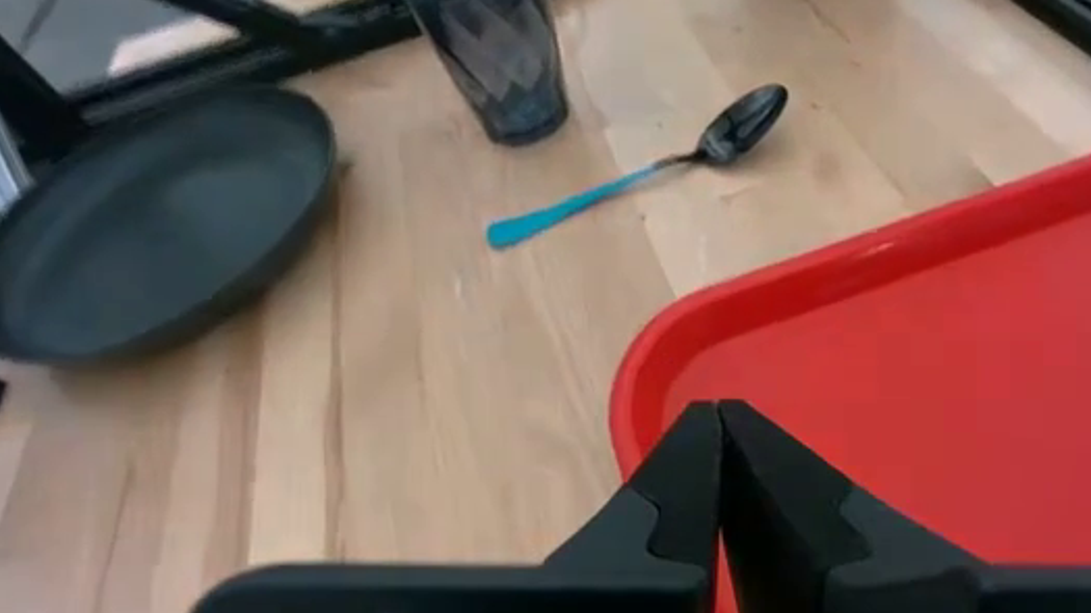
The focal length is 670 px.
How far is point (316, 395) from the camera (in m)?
0.36
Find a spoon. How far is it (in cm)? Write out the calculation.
Position in the image: (742, 121)
Edges: (507, 246), (784, 104)
Apparent span = √((784 - 507)² + (246 - 104)²) = 311 px
Actual span ≈ 18.6 cm
Distance = focal length × actual span / apparent span = 670 × 18.6 / 311 = 40.1 cm
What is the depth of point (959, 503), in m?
0.27
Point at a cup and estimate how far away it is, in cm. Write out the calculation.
Position in the image: (474, 15)
Edges: (436, 47), (553, 28)
Apparent span = √((553 - 436)² + (47 - 28)²) = 119 px
Actual span ≈ 7.3 cm
Distance = focal length × actual span / apparent span = 670 × 7.3 / 119 = 41.1 cm
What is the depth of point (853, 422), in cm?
29.8
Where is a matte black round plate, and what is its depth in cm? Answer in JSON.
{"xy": [167, 223], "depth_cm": 47.3}
